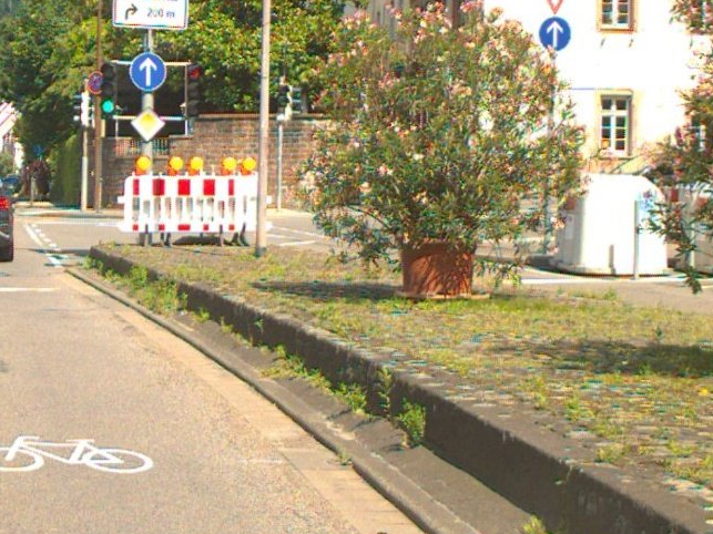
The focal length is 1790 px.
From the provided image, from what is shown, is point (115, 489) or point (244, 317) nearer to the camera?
point (115, 489)

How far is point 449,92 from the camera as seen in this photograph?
16.7m

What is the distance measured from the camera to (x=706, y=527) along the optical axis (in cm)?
611

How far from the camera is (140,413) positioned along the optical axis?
11.5 m

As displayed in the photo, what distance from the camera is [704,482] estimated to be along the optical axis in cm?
677

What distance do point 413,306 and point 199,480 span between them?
6.29m

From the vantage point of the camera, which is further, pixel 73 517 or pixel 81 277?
pixel 81 277

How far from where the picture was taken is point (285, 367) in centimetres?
1361

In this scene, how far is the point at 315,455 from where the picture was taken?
998 cm

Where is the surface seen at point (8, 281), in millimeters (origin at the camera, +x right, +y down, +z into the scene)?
(-4776, 212, 24369)

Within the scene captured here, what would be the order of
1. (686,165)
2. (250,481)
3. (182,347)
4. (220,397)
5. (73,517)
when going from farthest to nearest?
(182,347) → (220,397) → (686,165) → (250,481) → (73,517)

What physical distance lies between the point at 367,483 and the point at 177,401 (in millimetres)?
3416

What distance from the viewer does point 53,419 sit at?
11.2m

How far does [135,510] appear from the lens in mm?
8266

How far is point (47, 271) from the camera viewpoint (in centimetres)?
2703

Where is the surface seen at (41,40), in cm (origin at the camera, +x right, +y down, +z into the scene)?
(-1190, -819, 6702)

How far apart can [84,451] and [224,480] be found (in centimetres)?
120

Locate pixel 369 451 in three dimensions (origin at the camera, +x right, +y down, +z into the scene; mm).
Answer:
(63, 954, 9883)

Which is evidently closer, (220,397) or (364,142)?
(220,397)

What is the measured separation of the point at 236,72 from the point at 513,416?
43005 millimetres

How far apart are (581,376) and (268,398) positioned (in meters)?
3.09

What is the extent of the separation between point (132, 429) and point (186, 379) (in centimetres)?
267

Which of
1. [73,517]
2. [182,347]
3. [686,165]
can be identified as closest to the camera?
[73,517]
